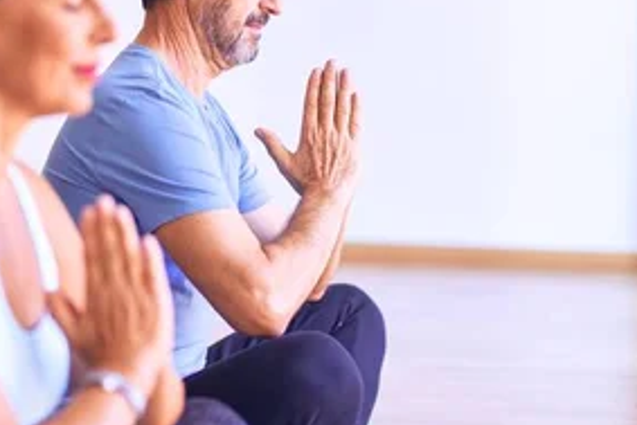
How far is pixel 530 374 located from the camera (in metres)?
4.24

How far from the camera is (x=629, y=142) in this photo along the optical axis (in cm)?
658

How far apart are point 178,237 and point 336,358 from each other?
0.28 metres

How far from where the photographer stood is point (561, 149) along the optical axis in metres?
6.62

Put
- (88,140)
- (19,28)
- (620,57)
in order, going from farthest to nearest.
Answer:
(620,57) > (88,140) > (19,28)

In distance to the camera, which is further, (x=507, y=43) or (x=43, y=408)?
(x=507, y=43)

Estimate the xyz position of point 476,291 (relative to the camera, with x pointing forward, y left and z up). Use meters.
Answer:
(5.86, -0.55, -0.28)

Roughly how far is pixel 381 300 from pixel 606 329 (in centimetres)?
85

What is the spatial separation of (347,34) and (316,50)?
145mm

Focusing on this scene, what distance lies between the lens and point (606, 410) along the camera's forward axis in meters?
3.81

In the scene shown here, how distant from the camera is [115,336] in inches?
55.6

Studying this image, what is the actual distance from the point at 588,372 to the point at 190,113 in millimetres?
2174

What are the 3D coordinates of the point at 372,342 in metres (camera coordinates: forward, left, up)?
(2.77, -0.09, -0.22)

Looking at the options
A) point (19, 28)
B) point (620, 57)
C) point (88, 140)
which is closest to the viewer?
point (19, 28)

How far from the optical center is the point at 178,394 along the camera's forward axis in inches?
62.9

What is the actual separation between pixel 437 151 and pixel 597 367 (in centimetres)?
244

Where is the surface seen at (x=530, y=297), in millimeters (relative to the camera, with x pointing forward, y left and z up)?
(5724, -722, -292)

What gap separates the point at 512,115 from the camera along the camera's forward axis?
6.64 m

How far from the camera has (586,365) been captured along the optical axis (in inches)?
173

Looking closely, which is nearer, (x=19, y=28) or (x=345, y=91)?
(x=19, y=28)

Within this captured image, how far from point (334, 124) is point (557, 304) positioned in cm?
331

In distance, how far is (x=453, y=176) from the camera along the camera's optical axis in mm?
6705

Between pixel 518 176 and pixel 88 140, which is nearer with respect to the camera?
pixel 88 140
